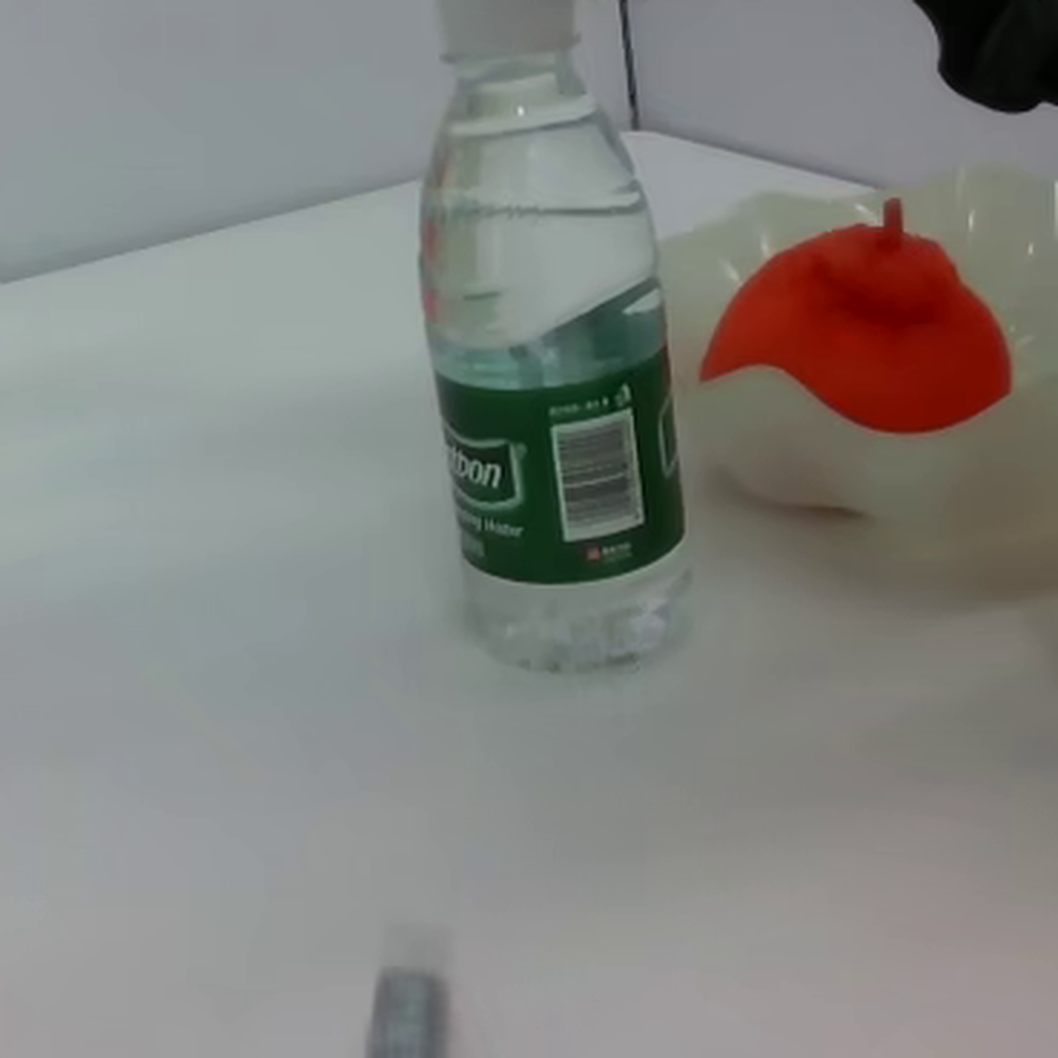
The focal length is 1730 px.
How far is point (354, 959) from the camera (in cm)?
35.5
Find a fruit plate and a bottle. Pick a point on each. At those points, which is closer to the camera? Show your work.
Fruit plate: at (1007, 471), depth: about 46.0 cm
Bottle: at (543, 256), depth: about 41.0 cm
Comparison: 41.0 < 46.0
Closer to the camera: bottle
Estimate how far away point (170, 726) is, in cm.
45.6
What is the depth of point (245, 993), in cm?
35.1
